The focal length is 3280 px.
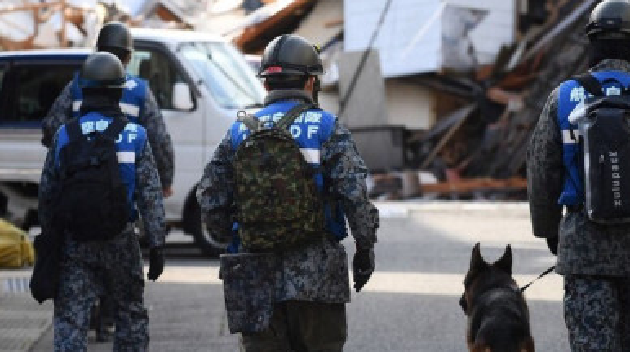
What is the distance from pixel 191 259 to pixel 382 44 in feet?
72.2

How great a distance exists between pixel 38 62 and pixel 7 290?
5.67 meters

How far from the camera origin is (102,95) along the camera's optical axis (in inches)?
650

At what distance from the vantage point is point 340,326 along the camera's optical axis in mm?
13062

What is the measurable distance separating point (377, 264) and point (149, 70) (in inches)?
145

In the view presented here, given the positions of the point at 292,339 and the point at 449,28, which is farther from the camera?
the point at 449,28

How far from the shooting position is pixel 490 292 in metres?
14.4

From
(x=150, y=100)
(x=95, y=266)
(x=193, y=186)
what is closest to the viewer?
(x=95, y=266)

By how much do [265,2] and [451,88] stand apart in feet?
34.7

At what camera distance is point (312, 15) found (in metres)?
56.2

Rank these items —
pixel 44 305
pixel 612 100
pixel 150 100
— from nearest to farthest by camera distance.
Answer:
pixel 612 100 → pixel 150 100 → pixel 44 305

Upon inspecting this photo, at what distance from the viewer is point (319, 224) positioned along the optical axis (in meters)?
12.8

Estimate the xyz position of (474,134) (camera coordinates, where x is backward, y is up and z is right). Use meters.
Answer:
(-51.92, 0.66, 2.52)

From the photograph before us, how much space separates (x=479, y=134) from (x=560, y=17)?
2.26 m

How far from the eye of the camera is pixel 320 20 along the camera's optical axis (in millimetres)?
55884

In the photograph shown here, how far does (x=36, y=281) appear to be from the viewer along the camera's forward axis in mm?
15984

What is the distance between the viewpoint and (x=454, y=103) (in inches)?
2096

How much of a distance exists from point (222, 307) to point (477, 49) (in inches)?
1123

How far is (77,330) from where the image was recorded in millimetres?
16039

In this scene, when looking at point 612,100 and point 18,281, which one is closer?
point 612,100

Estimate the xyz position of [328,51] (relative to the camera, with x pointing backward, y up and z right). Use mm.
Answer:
(-54758, 2084, 231)

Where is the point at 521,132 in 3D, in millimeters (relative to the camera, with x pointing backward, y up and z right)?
(-48580, 640, 3056)
